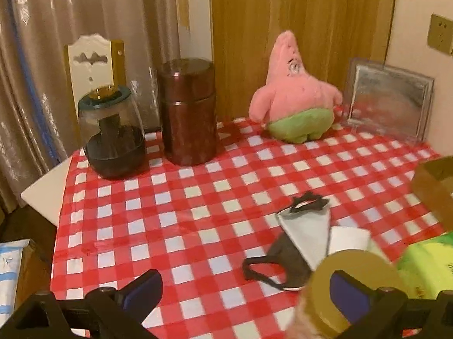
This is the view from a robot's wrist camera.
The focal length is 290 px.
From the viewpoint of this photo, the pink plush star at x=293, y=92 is 54 cm away.
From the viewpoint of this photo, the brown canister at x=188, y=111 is 48 cm away.
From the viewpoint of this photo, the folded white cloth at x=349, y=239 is 39 cm away.
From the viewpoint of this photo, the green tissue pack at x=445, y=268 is 28 cm away.
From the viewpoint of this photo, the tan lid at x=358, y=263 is 24 cm away.
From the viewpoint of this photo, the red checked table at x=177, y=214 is 46 cm away.
